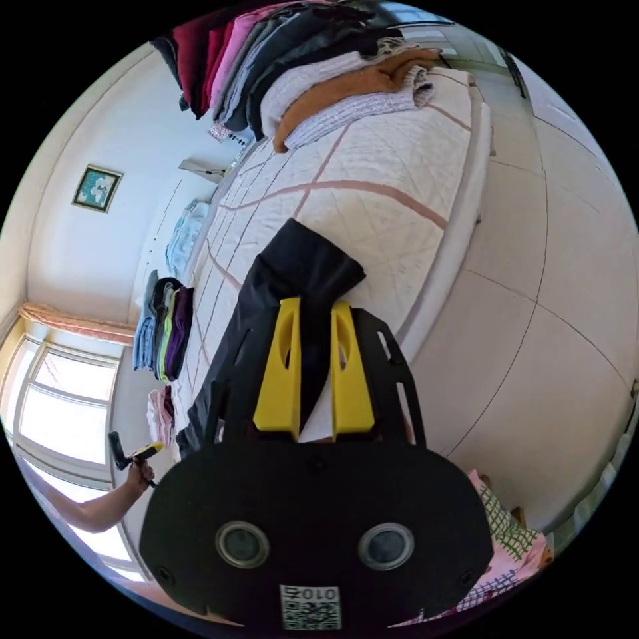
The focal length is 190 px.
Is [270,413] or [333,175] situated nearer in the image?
[270,413]

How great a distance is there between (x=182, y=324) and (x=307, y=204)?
2.334ft

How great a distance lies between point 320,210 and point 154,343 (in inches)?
33.94

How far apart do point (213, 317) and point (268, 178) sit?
40.4 centimetres

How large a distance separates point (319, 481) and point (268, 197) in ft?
1.590

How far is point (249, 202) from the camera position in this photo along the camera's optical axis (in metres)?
0.454

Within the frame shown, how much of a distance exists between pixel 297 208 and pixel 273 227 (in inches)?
2.51

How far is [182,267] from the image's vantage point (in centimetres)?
160.5

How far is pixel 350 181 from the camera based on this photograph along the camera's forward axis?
210 mm

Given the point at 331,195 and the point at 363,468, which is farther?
the point at 331,195

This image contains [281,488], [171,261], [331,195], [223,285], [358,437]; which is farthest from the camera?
[171,261]

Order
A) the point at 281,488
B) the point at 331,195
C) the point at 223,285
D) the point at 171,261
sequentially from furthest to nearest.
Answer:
the point at 171,261 → the point at 223,285 → the point at 331,195 → the point at 281,488

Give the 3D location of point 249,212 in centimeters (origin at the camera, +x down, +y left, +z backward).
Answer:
(-30.4, 19.0, -42.9)

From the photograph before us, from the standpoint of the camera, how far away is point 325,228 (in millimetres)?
223

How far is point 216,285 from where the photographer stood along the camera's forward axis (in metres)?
0.473

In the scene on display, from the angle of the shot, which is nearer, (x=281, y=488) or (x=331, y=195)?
(x=281, y=488)

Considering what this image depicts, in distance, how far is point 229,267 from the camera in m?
0.420

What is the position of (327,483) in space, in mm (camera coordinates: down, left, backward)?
(43, -2, -41)

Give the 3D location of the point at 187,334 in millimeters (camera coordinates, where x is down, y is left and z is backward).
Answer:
(40, 567, -679)

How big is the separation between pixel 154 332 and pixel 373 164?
0.895 metres

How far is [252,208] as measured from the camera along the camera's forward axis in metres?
0.422

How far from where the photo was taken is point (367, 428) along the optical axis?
6.0 cm

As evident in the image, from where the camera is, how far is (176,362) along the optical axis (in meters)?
0.712
